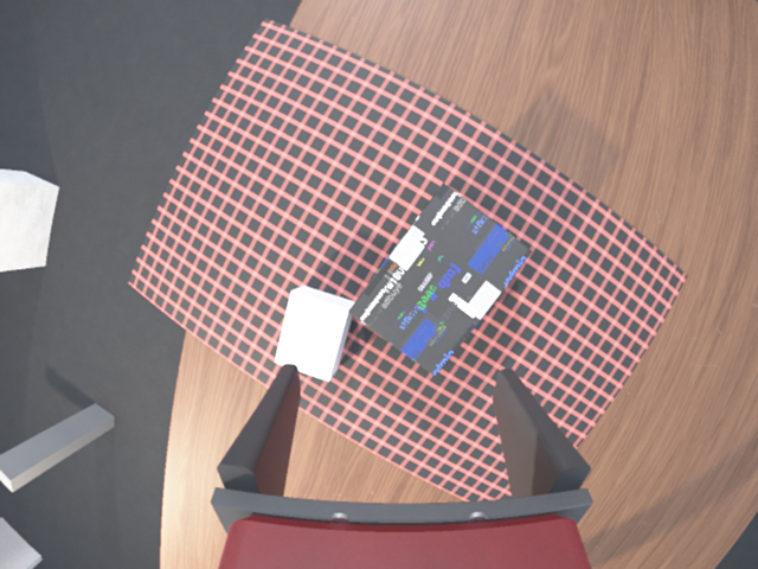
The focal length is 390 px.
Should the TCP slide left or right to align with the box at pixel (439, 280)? right
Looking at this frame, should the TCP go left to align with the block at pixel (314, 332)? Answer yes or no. yes
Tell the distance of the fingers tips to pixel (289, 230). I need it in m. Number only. 0.19
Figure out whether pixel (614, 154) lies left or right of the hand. right
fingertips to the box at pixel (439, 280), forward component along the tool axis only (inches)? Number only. 4
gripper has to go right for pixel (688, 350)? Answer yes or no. yes
